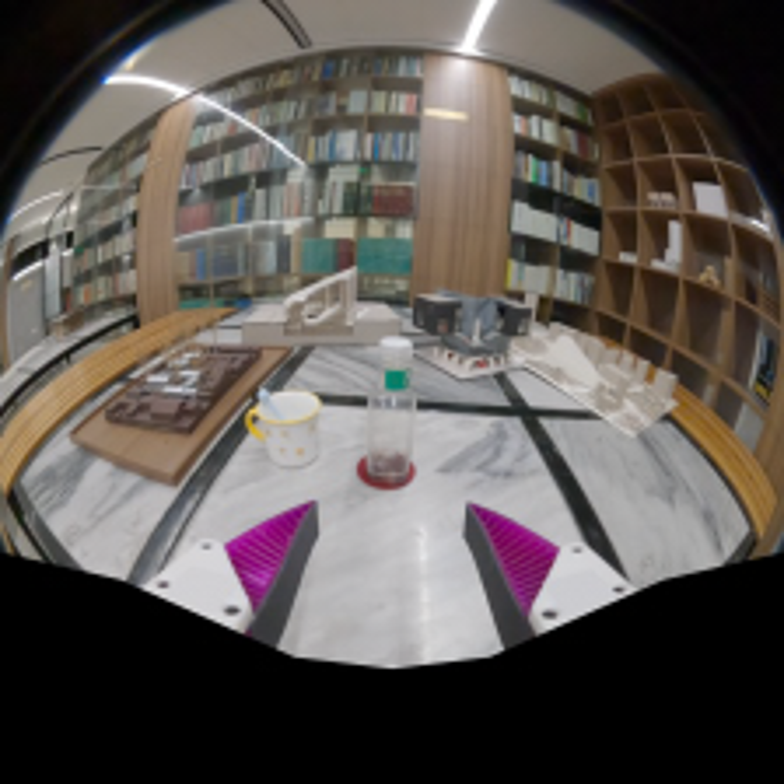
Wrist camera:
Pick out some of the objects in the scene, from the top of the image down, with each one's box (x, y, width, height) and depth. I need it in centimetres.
white architectural model: [242, 270, 160, 76]; 100.2 cm
white architectural model: [511, 322, 168, 116]; 84.7 cm
clear plastic bottle: [368, 336, 48, 150]; 37.6 cm
brown architectural model: [105, 343, 157, 91]; 52.9 cm
white architectural model: [416, 346, 95, 36]; 90.4 cm
white mug: [245, 392, 77, 77]; 43.1 cm

